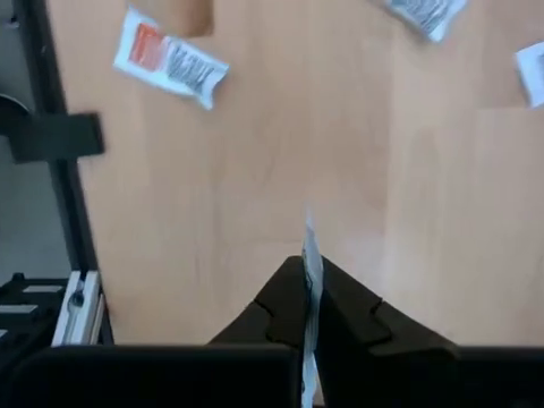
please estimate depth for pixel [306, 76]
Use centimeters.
19.8cm.
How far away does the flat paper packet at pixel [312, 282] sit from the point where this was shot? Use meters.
0.086m.
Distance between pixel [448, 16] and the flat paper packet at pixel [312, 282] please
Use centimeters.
17.1cm.
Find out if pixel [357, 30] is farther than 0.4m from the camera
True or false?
False.
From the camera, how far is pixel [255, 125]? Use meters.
0.207m.
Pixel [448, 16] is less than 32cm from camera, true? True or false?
True.
